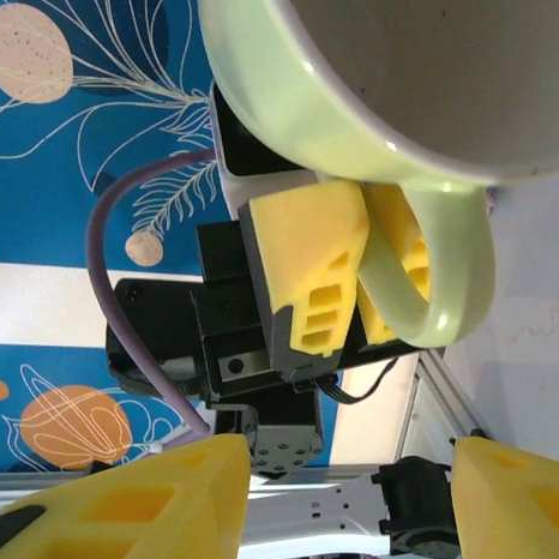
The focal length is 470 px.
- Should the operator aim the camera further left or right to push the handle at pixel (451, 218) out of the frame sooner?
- Left.
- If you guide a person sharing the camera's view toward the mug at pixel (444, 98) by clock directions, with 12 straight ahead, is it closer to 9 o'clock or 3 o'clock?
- 3 o'clock.
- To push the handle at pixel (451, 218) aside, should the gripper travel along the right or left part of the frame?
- Right.
